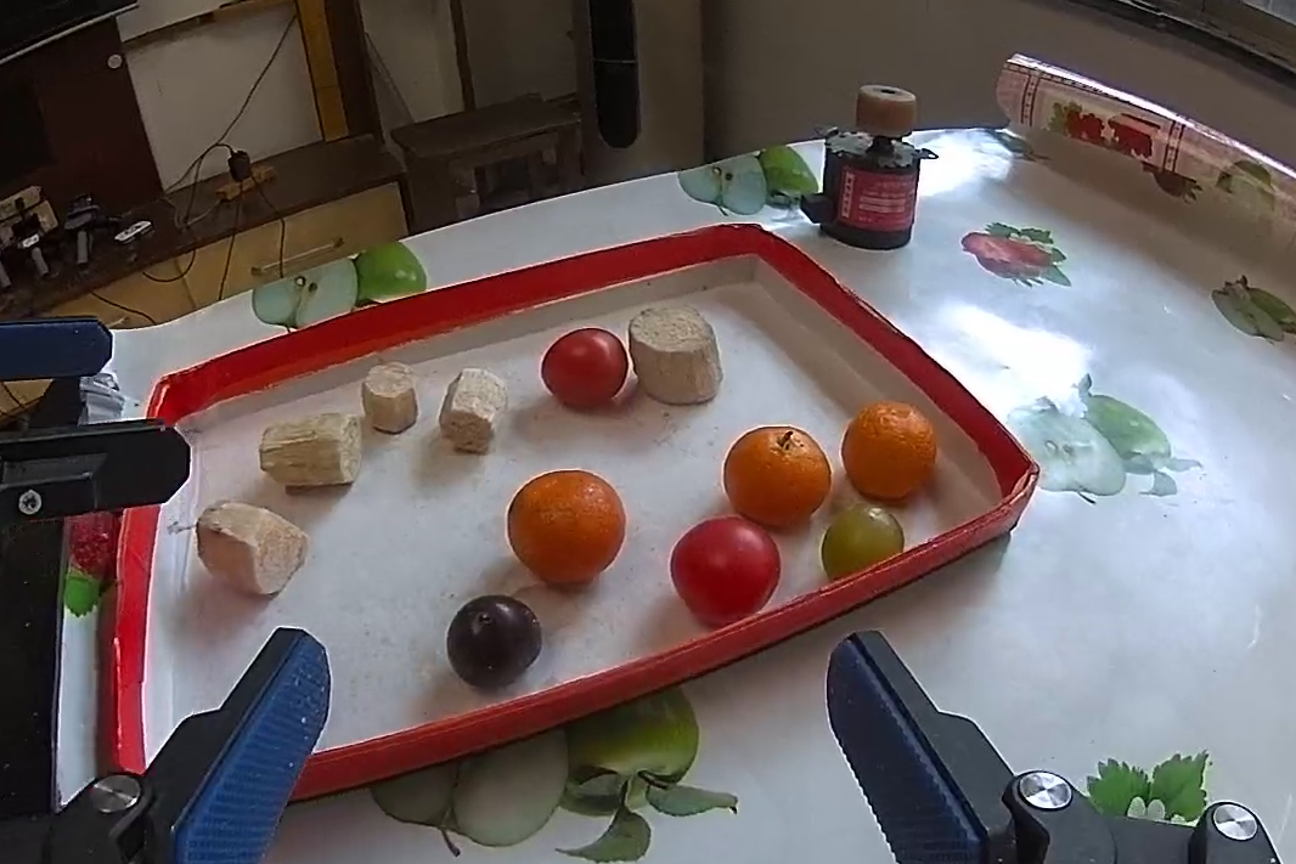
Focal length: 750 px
### Can you tell me whether the beige chunk at (672, 343) or the red-rimmed tray at (807, 349) is smaller in real life?
[a] the red-rimmed tray
[b] the beige chunk
b

### So in this shot, is the cork lid at (889, 113) right or left of the beige chunk at (672, 343)?
[a] right
[b] left
a

### When the green fruit at (861, 535) is the comparison point, does the cork lid at (889, 113) sit farther from the camera or closer to it?
[a] farther
[b] closer
a

### To place the red-rimmed tray at (807, 349) at the green fruit at (861, 535), would a person move it down or up in the picture?
[a] down
[b] up
a

